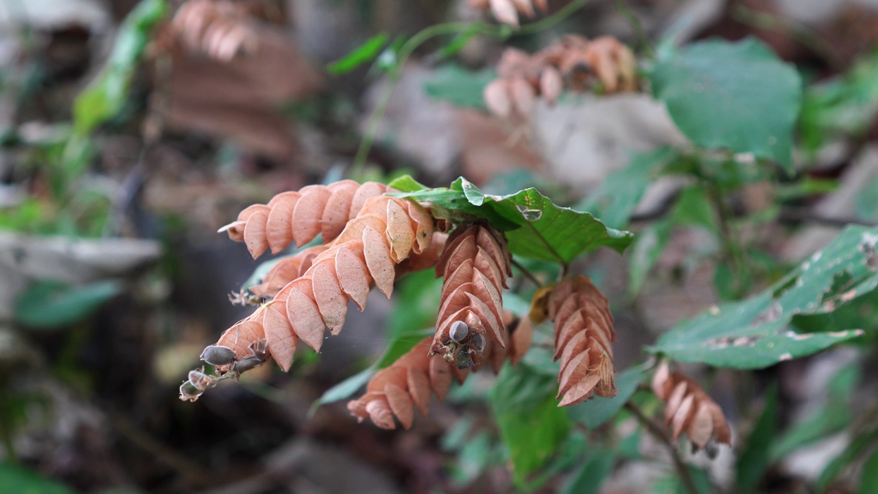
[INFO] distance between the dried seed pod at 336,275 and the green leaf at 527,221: 7.5 cm.
